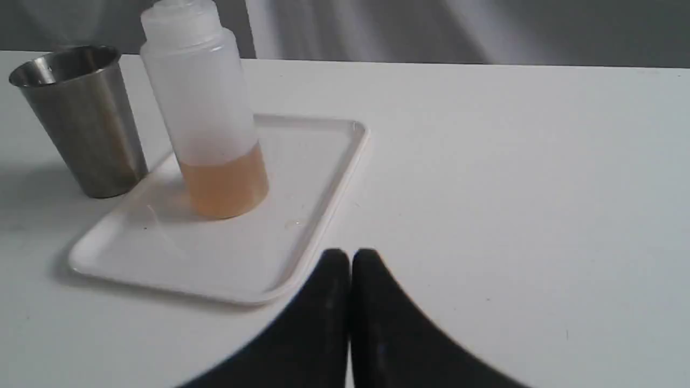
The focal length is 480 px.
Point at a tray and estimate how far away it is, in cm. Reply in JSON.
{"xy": [233, 260], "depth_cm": 37.3}
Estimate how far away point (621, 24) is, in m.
0.951
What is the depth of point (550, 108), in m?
0.547
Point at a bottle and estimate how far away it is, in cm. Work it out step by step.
Pixel: (190, 55)
Opposite edges: (164, 119), (247, 91)
Size in the image = sqrt((247 - 164)^2 + (119 - 91)^2) = 88 px
Actual size ≈ 6.6 cm
Depth = focal length * actual size / size in the image = 480 * 6.6 / 88 = 36.0 cm
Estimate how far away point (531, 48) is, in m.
1.024
